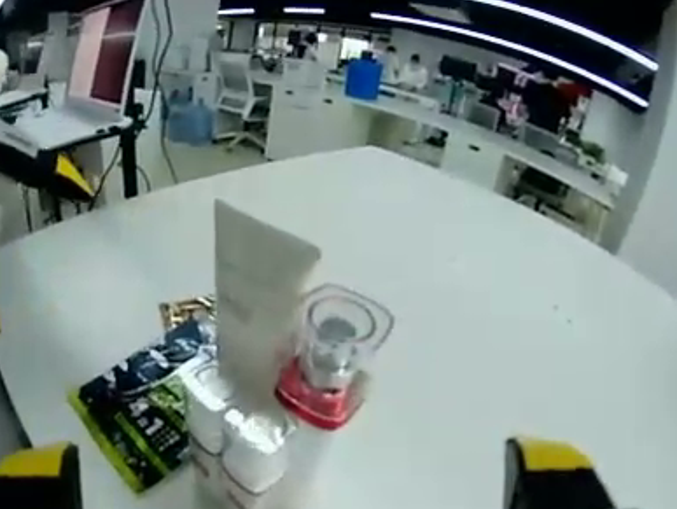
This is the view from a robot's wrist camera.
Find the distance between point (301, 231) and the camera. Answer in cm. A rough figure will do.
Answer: 56 cm
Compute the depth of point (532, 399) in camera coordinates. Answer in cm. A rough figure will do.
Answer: 34 cm
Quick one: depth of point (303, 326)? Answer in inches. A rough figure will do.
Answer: 6 in
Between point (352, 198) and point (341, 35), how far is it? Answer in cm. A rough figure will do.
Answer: 517 cm
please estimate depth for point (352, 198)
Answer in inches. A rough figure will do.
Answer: 29 in
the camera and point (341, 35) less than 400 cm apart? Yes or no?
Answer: no
